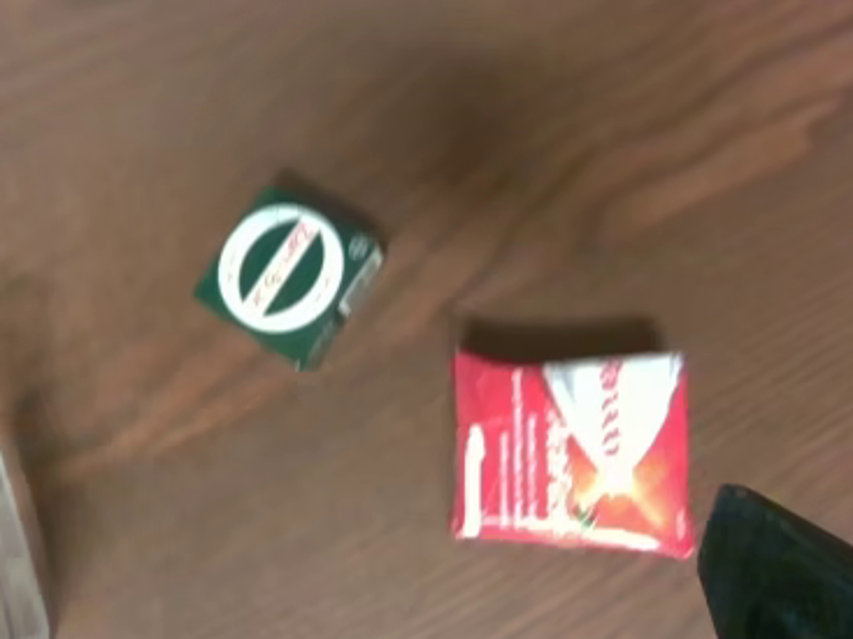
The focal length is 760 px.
[request] How far apart are the jaw tips and the small green box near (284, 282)?
[reply] About 23.3 centimetres
